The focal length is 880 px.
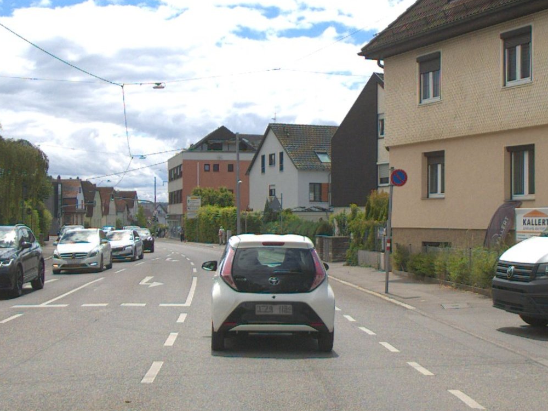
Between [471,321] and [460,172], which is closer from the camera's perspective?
[471,321]

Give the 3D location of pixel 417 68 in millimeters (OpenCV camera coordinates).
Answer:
(4469, -4051, 27562)

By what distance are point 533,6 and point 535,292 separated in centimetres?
1129

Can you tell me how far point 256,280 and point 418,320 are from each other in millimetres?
5565

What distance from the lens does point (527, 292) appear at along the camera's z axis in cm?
1346

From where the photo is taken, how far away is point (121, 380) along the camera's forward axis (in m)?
8.72

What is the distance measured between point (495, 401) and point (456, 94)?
18927mm

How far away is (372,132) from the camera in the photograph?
5393cm

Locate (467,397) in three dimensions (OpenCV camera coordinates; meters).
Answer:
(1.73, 1.63, 7.93)

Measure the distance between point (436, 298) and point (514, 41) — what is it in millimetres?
7835

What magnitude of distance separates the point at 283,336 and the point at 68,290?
41.5 ft

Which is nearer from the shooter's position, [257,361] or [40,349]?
[257,361]

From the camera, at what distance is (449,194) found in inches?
1037

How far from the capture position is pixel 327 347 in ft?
36.2

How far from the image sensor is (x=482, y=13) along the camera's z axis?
78.9ft

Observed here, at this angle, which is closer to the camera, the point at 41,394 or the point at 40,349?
the point at 41,394

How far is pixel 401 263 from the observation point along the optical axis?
92.3ft

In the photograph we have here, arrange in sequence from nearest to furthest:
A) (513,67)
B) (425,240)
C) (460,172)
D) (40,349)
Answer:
(40,349)
(513,67)
(460,172)
(425,240)

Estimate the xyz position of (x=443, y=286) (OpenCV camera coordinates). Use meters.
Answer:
(4.25, 1.95, 22.29)

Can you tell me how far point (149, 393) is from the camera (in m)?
7.95

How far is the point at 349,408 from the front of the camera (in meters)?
7.31

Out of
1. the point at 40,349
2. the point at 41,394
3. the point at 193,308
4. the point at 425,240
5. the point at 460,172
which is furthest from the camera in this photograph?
the point at 425,240

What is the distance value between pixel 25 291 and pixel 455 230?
40.9 ft
